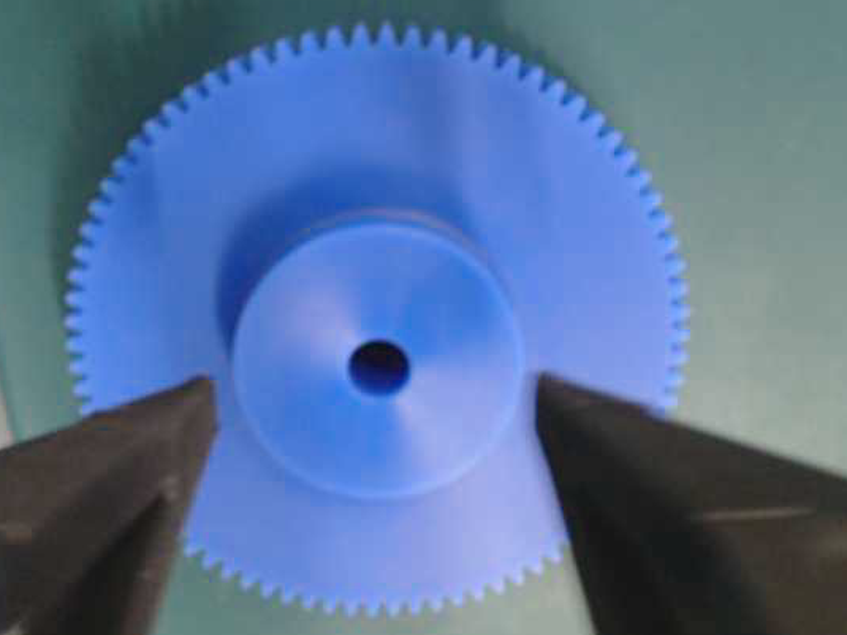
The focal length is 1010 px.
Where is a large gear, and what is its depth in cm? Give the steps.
Location: (382, 452)
Edge pixels: (192, 551), (550, 76)
Size in the image = √((550 - 192)² + (551 - 76)²) = 595 px
Actual size ≈ 12.6 cm
Depth = focal length × actual size / size in the image = 1010 × 12.6 / 595 = 21.4 cm
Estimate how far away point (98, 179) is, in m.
0.208
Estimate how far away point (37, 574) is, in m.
0.106
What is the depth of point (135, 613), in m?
0.139
